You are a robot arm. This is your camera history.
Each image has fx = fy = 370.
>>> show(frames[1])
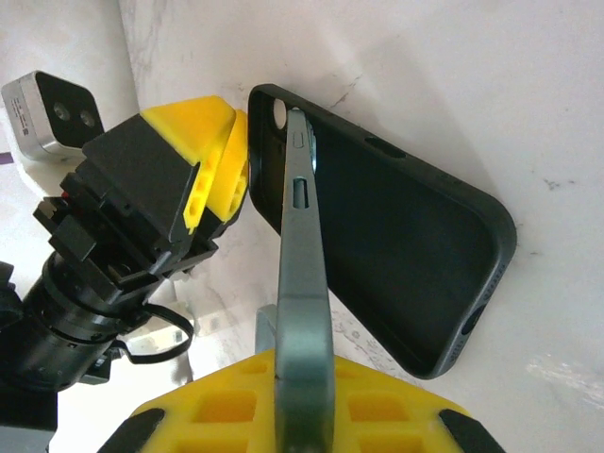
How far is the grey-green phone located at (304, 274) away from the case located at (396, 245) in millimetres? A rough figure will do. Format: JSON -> {"value_mm": 71}
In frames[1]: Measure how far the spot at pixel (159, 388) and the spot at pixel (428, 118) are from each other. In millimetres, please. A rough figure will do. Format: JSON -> {"value_mm": 657}
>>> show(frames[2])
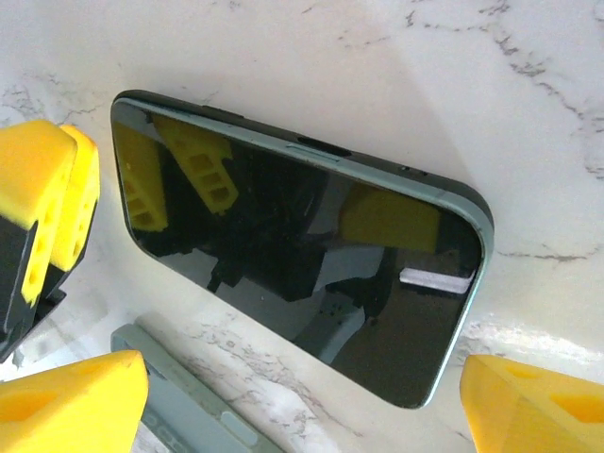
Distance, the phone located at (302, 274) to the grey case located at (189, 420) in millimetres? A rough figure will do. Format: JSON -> {"value_mm": 156}
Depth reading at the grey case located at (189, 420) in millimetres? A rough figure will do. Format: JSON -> {"value_mm": 222}
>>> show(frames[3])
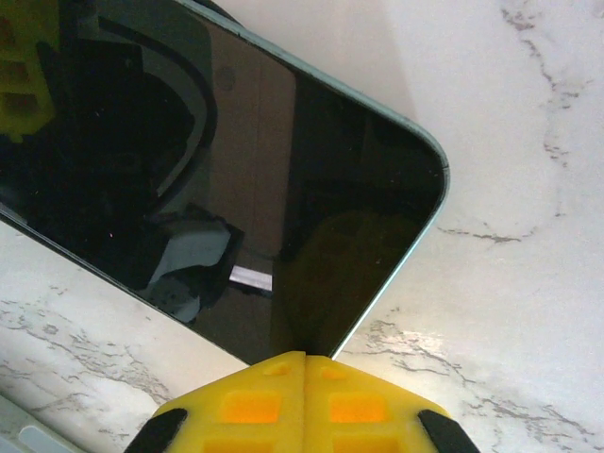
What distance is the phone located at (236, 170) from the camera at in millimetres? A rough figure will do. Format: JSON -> {"value_mm": 86}
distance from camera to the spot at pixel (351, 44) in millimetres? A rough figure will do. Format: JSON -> {"value_mm": 80}
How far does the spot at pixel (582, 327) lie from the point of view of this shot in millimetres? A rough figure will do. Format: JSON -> {"value_mm": 91}
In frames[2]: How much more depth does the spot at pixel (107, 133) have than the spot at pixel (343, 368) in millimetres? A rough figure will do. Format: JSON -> {"value_mm": 52}
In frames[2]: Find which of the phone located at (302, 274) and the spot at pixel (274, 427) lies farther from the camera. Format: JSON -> {"value": "spot at pixel (274, 427)"}
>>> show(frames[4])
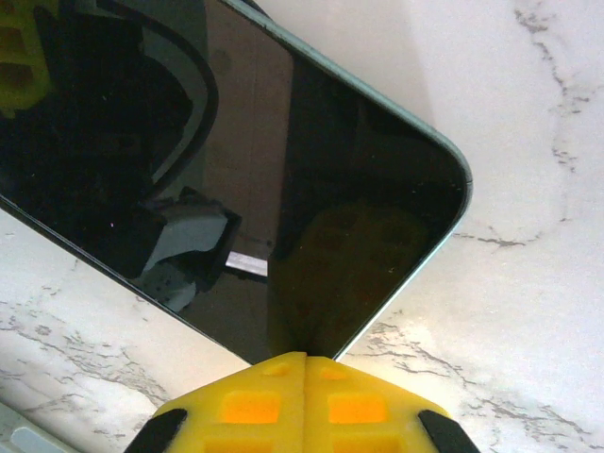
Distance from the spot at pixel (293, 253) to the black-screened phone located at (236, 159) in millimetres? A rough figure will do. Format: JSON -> {"value_mm": 25}
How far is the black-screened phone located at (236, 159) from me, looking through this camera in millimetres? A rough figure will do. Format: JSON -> {"value_mm": 82}
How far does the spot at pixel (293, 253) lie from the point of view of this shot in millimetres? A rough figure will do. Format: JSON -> {"value_mm": 88}
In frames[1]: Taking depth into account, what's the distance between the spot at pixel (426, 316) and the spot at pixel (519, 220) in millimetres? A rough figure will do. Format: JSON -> {"value_mm": 47}
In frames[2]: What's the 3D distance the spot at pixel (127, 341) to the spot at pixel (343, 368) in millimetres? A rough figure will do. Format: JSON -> {"value_mm": 146}
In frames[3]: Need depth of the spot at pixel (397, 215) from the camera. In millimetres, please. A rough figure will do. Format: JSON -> {"value_mm": 84}
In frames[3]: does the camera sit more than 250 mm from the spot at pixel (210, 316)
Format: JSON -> {"value": false}
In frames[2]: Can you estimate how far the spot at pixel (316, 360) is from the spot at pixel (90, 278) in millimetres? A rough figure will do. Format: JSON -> {"value_mm": 170}
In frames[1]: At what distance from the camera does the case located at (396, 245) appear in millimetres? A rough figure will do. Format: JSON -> {"value_mm": 136}
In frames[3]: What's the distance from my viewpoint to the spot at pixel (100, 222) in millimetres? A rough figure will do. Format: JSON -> {"value_mm": 98}
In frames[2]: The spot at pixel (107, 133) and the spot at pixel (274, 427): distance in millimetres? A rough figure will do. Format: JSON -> {"value_mm": 167}
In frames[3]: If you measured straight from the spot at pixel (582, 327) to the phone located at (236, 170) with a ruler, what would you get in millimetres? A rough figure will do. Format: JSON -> {"value_mm": 93}
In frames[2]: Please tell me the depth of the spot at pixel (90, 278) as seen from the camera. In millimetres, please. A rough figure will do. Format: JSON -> {"value_mm": 241}
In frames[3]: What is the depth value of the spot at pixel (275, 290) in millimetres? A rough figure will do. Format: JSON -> {"value_mm": 96}
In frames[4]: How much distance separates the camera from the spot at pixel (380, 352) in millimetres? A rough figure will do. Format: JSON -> {"value_mm": 103}
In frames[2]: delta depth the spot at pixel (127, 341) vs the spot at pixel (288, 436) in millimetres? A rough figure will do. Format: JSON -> {"value_mm": 34}
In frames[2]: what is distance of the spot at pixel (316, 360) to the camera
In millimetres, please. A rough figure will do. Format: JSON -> {"value_mm": 153}
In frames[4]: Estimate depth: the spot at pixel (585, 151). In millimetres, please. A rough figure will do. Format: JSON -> {"value_mm": 78}
